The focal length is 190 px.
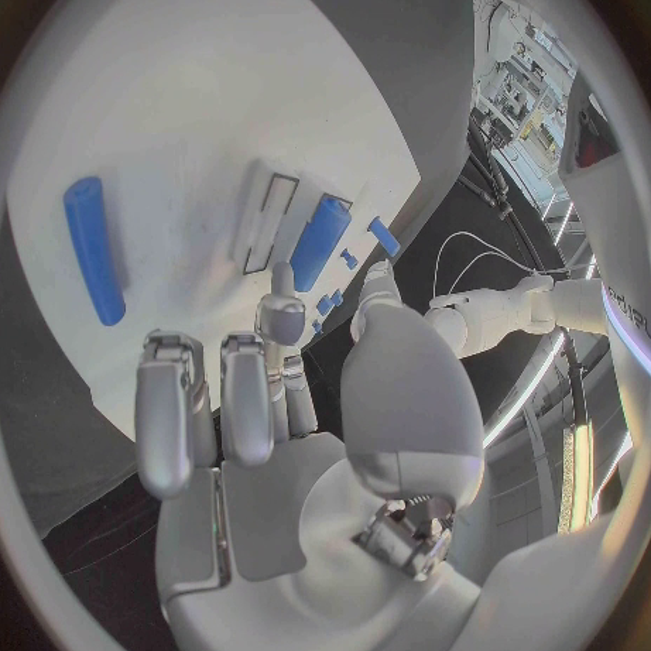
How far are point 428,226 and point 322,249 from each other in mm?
634

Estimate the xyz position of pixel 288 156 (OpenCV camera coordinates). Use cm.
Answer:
(-2.0, -7.5, 8.8)

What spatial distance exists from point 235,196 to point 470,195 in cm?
78.0

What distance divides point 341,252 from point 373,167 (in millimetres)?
88

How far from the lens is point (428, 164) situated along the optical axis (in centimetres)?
24.0

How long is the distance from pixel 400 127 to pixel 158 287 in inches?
8.38

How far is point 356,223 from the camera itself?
0.201 metres

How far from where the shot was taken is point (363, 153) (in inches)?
5.04

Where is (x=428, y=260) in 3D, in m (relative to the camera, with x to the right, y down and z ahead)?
(0.363, -0.182, 0.603)

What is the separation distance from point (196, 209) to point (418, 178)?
0.309m

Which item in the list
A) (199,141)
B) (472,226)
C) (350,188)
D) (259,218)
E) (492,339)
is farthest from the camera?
(472,226)

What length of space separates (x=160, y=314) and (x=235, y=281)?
0.181 feet

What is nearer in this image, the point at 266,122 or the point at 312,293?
the point at 266,122

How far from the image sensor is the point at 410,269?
2.082 feet

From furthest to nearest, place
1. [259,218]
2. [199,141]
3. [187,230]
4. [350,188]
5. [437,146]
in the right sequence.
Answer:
[437,146] → [350,188] → [259,218] → [187,230] → [199,141]

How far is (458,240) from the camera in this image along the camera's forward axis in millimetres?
550

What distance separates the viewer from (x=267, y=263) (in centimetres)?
12.4

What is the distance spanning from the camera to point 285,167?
0.093 meters

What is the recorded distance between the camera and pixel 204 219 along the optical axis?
0.078m

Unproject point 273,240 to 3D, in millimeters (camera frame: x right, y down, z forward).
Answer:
(-33, -43, 114)

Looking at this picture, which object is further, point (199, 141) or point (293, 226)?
point (293, 226)

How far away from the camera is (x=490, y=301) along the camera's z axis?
1.059 feet

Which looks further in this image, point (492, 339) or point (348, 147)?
point (492, 339)
